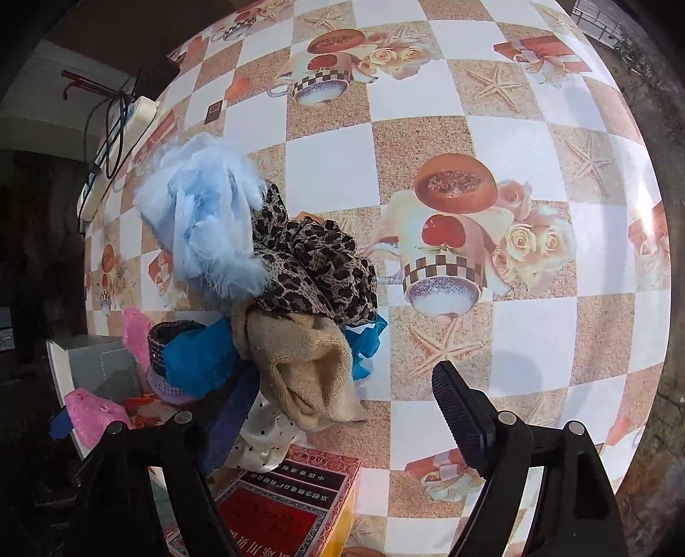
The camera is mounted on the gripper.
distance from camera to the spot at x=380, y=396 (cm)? 16.6 cm
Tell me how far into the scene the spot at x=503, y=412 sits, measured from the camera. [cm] 7.0 cm
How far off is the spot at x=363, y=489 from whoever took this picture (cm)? 17.5 cm
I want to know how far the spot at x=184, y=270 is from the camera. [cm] 8.3 cm
